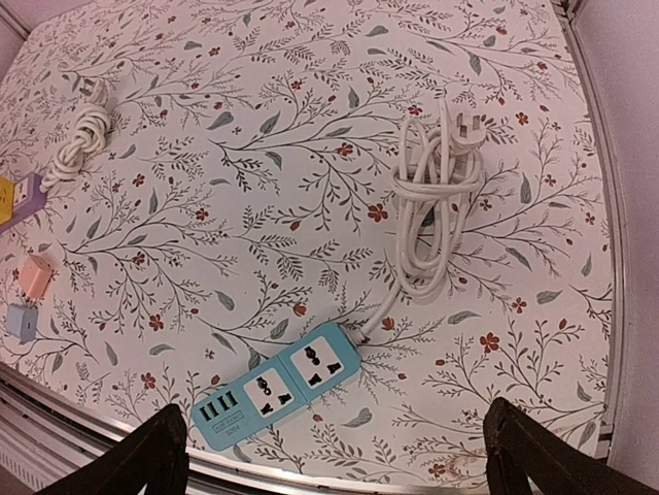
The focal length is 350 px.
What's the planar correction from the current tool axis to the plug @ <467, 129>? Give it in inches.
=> Right: 4.9 in, then up: 2.4 in.
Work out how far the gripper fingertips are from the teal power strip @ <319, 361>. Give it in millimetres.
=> 188 mm.
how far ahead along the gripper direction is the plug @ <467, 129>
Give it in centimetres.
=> 24.3 cm.
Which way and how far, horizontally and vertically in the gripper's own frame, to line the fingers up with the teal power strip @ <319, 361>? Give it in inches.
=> Left: 0.4 in, then down: 4.5 in.
